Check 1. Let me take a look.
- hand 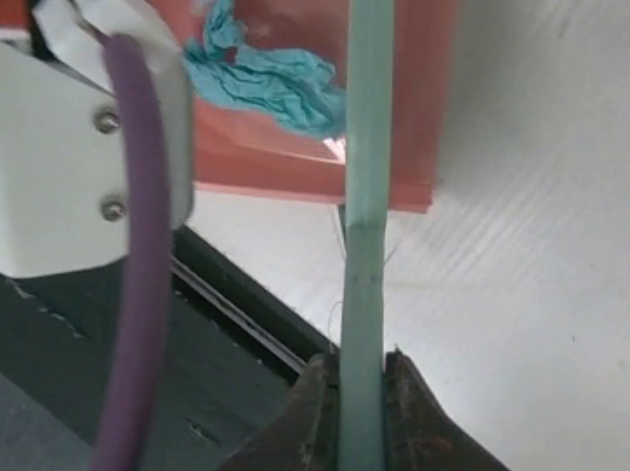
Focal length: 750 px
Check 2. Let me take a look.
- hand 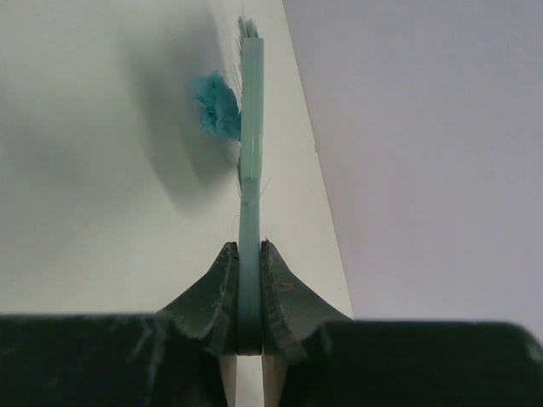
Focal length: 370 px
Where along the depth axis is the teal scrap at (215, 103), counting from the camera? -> around 10 inches
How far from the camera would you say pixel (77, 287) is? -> around 8 inches
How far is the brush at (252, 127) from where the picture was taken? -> around 5 inches
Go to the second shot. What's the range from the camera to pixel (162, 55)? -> around 9 inches
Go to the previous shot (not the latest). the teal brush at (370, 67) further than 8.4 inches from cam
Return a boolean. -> false
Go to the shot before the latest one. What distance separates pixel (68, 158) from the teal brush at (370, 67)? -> around 3 inches
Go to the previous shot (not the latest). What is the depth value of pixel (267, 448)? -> around 4 inches
